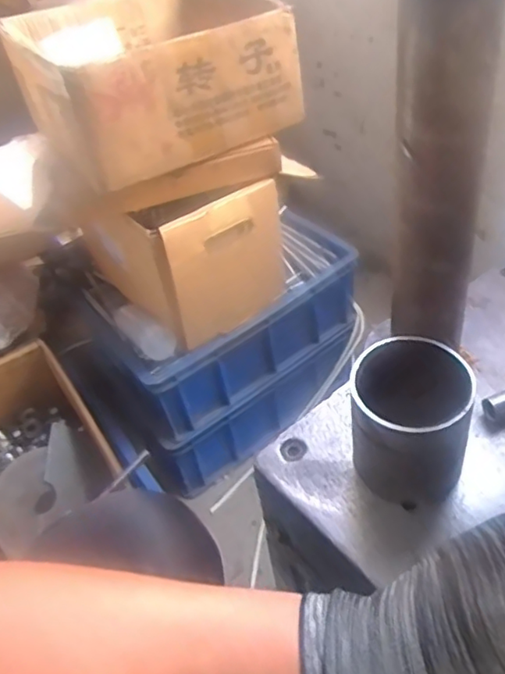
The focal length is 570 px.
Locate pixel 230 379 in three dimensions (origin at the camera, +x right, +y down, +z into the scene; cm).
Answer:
(-2.9, 5.9, 85.8)

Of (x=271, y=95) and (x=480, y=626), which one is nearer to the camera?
(x=480, y=626)

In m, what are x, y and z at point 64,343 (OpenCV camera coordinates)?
(-0.316, 0.006, 1.018)

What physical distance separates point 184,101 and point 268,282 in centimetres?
27.7

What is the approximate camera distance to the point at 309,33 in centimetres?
107.4

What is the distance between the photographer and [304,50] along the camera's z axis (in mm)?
1093

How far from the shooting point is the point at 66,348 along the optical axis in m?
1.023

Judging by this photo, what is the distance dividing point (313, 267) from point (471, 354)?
1.272 ft

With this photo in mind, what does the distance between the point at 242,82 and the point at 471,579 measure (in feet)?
1.753

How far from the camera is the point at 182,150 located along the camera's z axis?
625 millimetres

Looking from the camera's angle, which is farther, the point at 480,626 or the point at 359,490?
the point at 359,490

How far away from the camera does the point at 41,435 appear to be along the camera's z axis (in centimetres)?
87.4

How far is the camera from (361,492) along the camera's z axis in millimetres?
442

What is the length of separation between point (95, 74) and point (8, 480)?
49.0 cm

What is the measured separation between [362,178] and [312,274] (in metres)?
0.545

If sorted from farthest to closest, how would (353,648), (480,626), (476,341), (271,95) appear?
(271,95)
(476,341)
(353,648)
(480,626)

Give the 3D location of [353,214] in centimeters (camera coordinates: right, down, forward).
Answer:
(25.1, -30.3, 137.2)

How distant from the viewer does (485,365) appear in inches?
20.09

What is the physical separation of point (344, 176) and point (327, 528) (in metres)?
1.018

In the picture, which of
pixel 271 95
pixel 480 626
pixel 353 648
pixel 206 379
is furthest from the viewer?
pixel 206 379

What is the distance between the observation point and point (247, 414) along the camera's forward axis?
35.87 inches

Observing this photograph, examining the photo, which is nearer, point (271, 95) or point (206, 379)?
point (271, 95)

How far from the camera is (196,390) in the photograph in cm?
84.6
